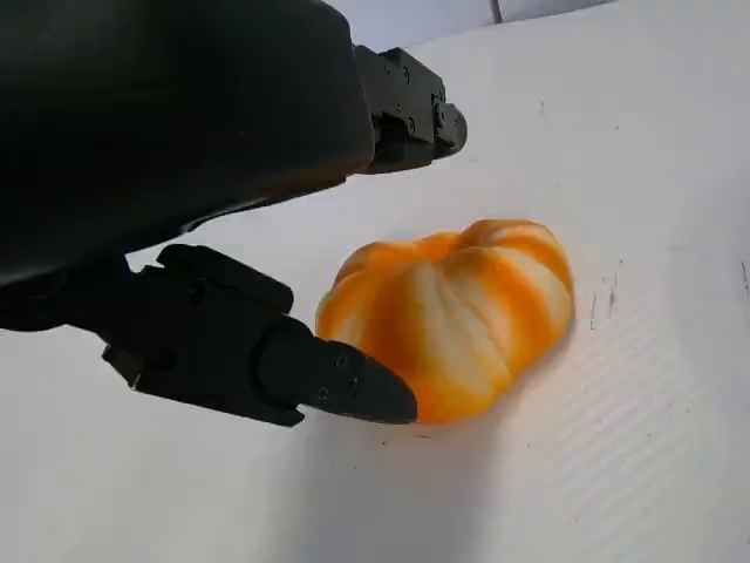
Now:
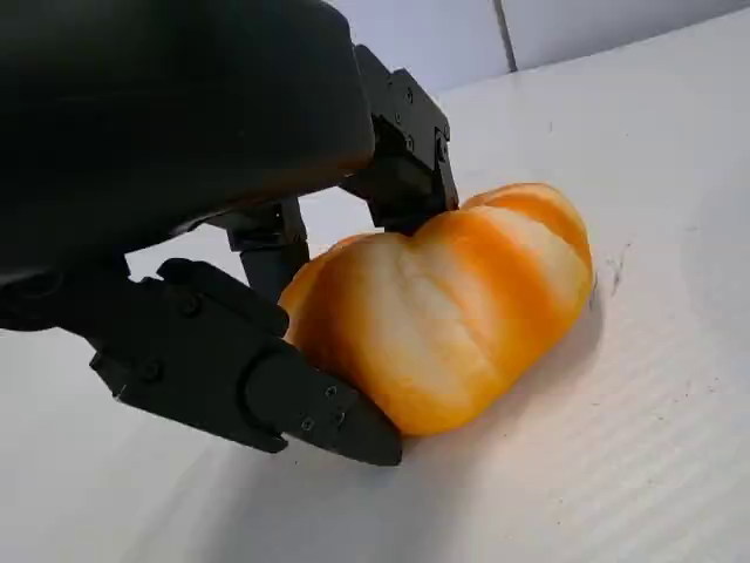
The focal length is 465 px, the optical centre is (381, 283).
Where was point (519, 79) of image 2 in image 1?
[506, 33]
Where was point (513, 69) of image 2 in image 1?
[499, 20]
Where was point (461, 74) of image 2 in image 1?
[444, 25]
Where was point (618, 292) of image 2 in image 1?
[613, 312]
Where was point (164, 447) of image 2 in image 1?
[228, 452]
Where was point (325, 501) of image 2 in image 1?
[386, 503]
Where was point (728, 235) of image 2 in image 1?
[704, 257]
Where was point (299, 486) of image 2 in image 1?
[361, 490]
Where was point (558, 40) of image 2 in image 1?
out of view
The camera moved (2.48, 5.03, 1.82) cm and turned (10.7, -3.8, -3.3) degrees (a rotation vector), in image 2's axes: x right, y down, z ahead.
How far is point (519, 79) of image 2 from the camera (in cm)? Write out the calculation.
Same point in image 1: (506, 33)
Lens distortion: small
With the camera's turn undone = (506, 33) rotated by (-10.7, 3.8, 3.3) degrees = (540, 140)
Parallax in y = 140 - 79 = 61 px
Pixels from centre = 140 - 283 = -143 px
Depth = (focal length · move down - pixels from centre · move ahead) / parallax = (465 · 5.03 - (-143) · 1.82) / 61 = (2338.95 - (-260.26)) / 61 = 2599.21 / 61 = 42.6 cm
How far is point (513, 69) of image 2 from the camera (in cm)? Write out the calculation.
Same point in image 1: (499, 20)
Lens distortion: small
With the camera's turn undone = (499, 20) rotated by (-10.7, 3.8, 3.3) degrees = (533, 128)
Parallax in y = 128 - 69 = 59 px
Pixels from centre = 128 - 283 = -155 px
Depth = (focal length · move down - pixels from centre · move ahead) / parallax = (465 · 5.03 - (-155) · 1.82) / 59 = (2338.95 - (-282.1)) / 59 = 2621.05 / 59 = 44.4 cm
